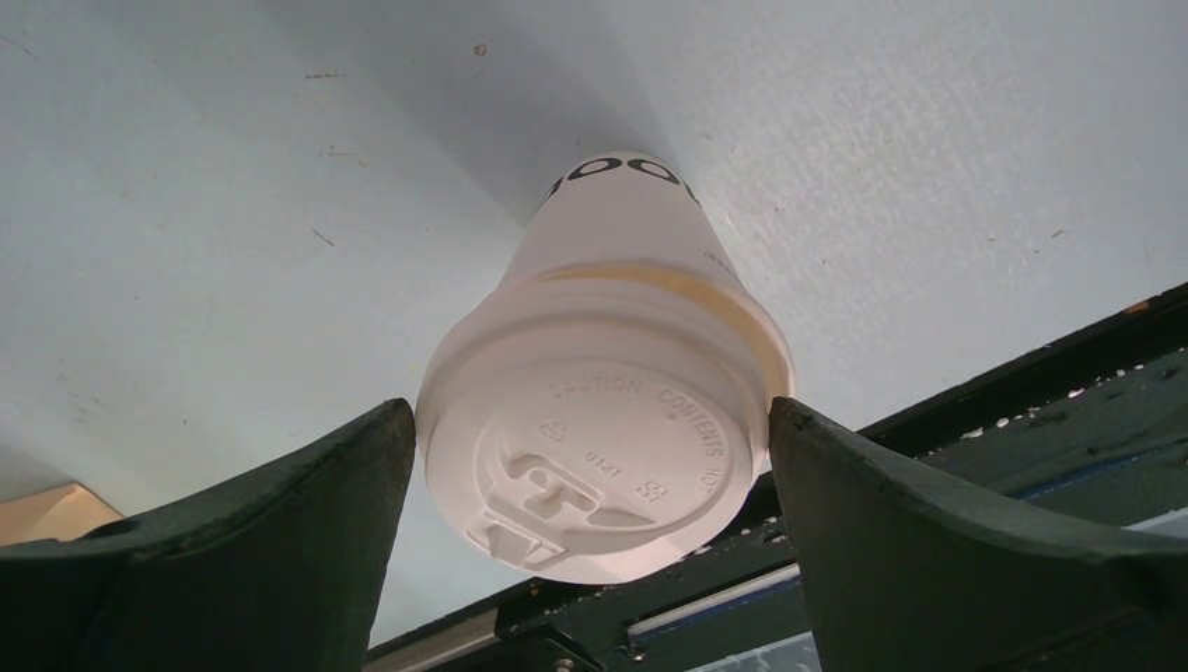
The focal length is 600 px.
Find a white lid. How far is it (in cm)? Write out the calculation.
Location: (604, 448)
Edge pixels: (417, 413), (756, 466)
Size in pixels = √((756 - 417)² + (466 - 413)²) = 343 px
Physical size ≈ 7.9 cm
Distance = focal length · physical size / size in pixels = 600 · 7.9 / 343 = 13.8 cm
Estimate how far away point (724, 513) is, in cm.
14.5
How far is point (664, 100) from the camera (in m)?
0.216
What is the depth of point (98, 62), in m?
0.216
